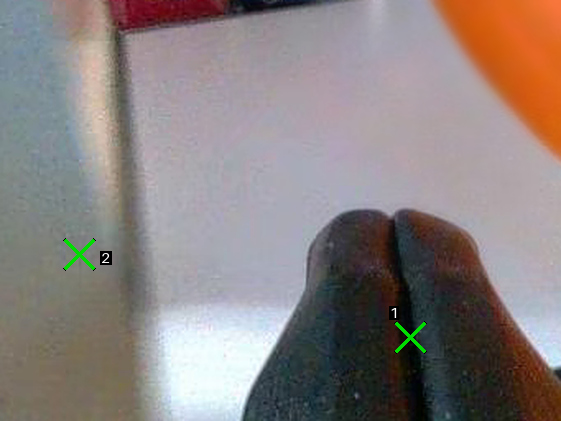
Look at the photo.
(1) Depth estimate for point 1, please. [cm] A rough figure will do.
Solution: Approximately 7 centimetres.
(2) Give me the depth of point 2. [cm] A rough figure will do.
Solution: Approximately 33 centimetres.
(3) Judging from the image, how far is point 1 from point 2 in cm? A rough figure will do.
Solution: Approximately 28 centimetres.
